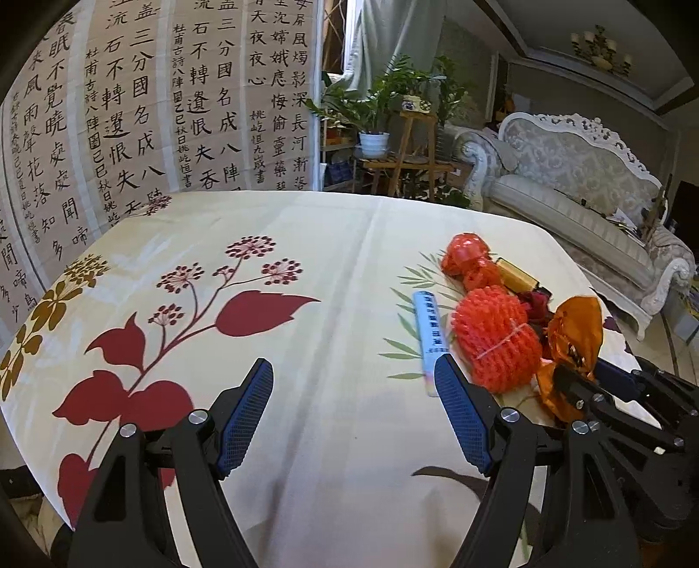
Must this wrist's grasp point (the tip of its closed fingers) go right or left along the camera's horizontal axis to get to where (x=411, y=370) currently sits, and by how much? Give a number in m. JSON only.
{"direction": "right", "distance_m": 0.039}

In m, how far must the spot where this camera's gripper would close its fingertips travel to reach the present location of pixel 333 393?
0.04

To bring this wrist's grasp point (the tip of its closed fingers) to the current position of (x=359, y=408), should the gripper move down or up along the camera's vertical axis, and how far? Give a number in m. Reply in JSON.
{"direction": "down", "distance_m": 0.034}

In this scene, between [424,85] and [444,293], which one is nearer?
[444,293]

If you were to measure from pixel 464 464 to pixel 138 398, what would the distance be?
8.49 inches

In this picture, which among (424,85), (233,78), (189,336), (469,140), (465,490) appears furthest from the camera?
(469,140)

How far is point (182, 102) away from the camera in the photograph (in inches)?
22.56

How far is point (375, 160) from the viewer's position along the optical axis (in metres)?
1.22

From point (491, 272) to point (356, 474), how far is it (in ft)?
0.61

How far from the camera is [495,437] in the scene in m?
0.07

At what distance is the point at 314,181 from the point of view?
1.16 meters

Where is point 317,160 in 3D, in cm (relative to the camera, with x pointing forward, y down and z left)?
(110.5, -60.6, 16.4)

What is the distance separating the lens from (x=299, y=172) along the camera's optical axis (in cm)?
107.8

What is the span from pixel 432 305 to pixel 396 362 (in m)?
0.06

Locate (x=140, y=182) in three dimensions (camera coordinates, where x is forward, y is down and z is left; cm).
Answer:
(61.5, -36.6, 70.0)

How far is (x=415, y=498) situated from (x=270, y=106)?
113.7cm

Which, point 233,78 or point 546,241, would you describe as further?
point 233,78

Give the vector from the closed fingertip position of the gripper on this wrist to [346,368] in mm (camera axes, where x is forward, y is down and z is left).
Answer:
(42, 15, 4)

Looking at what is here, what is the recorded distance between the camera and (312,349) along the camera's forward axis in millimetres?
183

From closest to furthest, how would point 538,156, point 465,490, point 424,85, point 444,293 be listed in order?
point 465,490 → point 444,293 → point 424,85 → point 538,156

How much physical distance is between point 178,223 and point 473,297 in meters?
0.40

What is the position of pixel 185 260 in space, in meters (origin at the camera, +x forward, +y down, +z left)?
(0.262, -0.038, 0.192)

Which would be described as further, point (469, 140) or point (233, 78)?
point (469, 140)

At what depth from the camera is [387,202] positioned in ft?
1.33

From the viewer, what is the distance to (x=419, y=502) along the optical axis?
106mm

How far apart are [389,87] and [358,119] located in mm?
244

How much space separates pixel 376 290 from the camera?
9.32 inches
